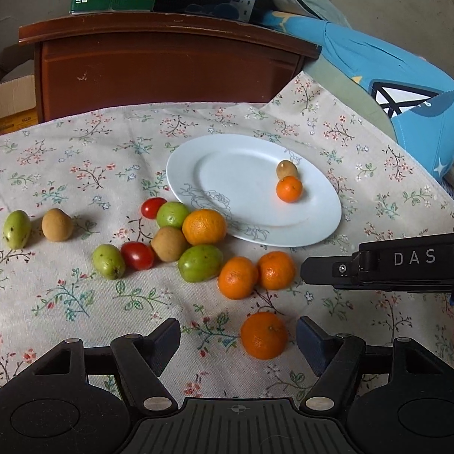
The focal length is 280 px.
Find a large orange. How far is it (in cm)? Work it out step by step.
Pixel: (264, 335)
Edge pixels: (255, 313), (273, 357)
Span in pixels = √((273 - 255)² + (357 - 313)²) = 48 px
True span ≈ 3.2 cm
Distance from the camera = focal length · true span / span in pixels = 280 · 3.2 / 48 = 18.7 cm
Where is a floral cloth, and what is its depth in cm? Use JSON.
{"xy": [9, 305], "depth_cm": 15.5}
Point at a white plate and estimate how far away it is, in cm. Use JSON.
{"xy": [225, 173], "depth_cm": 31.7}
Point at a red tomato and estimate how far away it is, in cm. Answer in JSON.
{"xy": [138, 255], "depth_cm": 20.2}
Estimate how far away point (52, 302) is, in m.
0.170
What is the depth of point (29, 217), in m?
0.211
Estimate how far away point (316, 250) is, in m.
0.275
